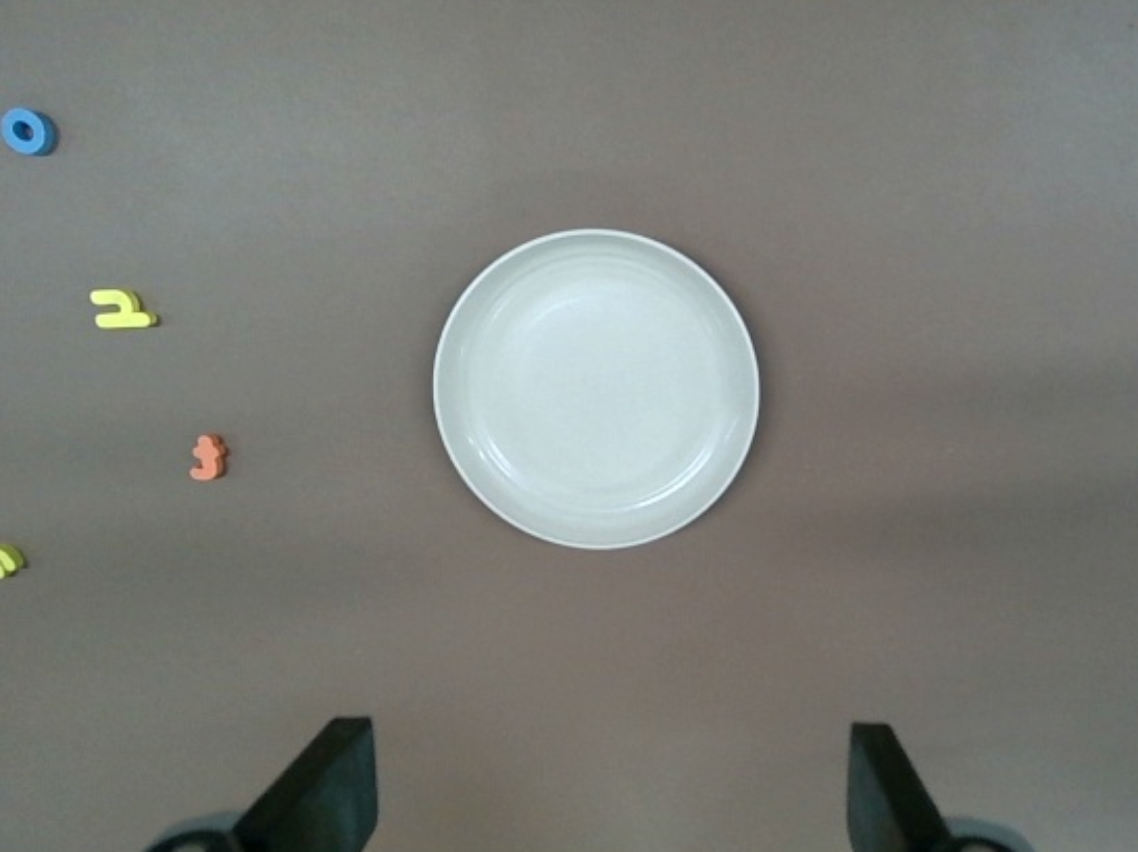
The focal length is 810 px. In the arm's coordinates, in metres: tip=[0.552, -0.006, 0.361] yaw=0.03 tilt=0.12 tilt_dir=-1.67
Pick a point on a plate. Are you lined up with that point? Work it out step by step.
Plate: pixel (599, 371)
Spot straight below the gripper: (657, 408)
Offset right in the picture ~ -0.036 m
Offset up in the picture ~ 0.024 m
Picture right, in the arm's axes = (cos(yaw), sin(yaw)) = (cos(0.03), sin(0.03)) = (1.000, 0.030)
Picture up, in the arm's axes = (-sin(yaw), cos(yaw)) = (-0.030, 1.000)
Move = offset right * picture right + offset up * picture up = -0.036 * (1.000, 0.030) + 0.024 * (-0.030, 1.000) = (-0.037, 0.023) m
Goal = tip + move = (0.552, -0.006) + (-0.037, 0.023) = (0.515, 0.017) m
Length of the move = sqrt((-0.037)**2 + 0.023**2) = 0.044 m
Lined up (within 0.02 m)? 0.044 >= 0.02, so no
